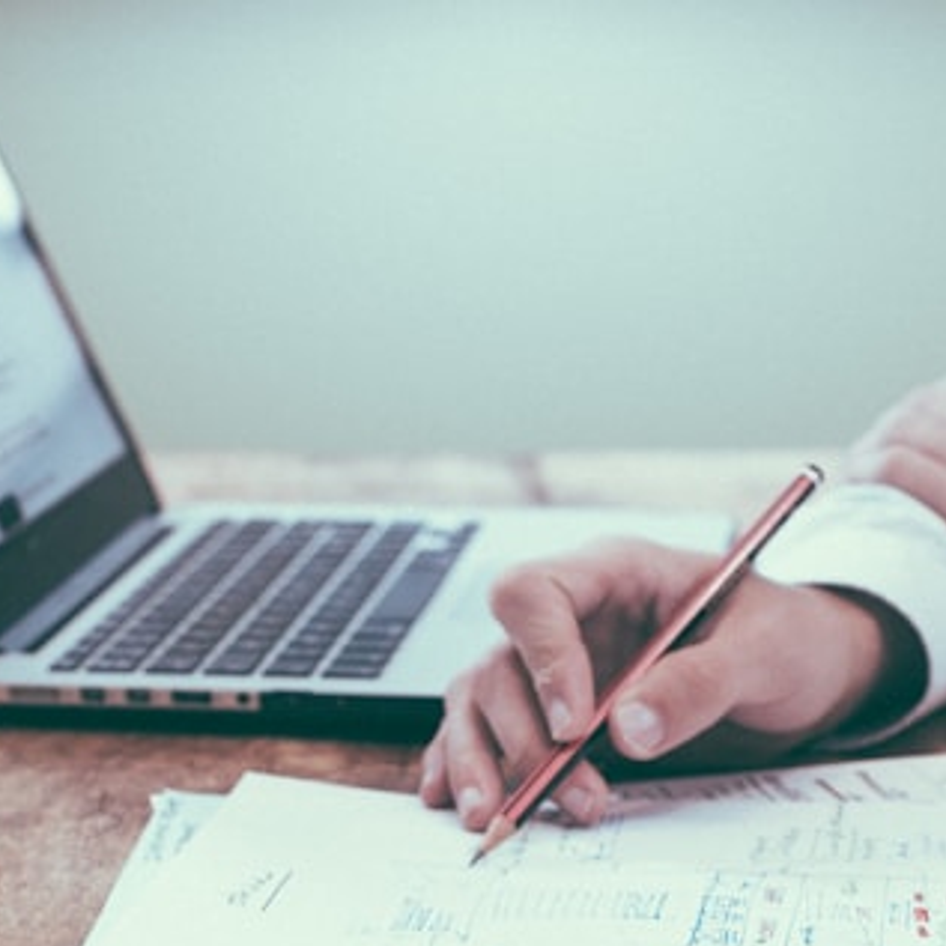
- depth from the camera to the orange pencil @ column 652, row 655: 29 inches
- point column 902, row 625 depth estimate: 32 inches
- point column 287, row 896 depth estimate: 27 inches
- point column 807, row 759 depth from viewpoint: 31 inches
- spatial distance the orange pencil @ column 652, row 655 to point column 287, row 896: 5 inches
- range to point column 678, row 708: 29 inches
